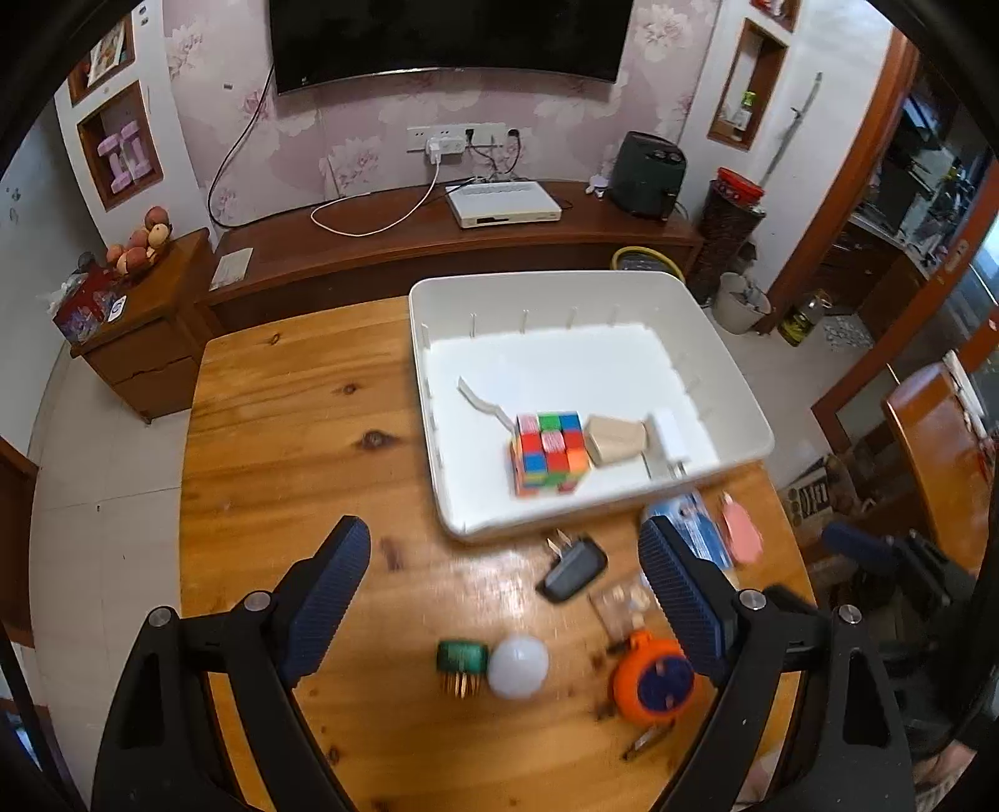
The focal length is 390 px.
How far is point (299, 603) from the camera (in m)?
0.070
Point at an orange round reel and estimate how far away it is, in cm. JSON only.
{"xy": [653, 684], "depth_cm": 22.9}
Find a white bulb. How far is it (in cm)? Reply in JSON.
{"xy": [519, 666], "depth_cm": 24.4}
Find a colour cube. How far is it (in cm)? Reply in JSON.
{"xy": [551, 453], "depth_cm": 30.1}
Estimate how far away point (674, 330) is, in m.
0.421
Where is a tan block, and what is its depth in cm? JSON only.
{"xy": [615, 441], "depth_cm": 34.7}
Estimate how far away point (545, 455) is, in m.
0.300
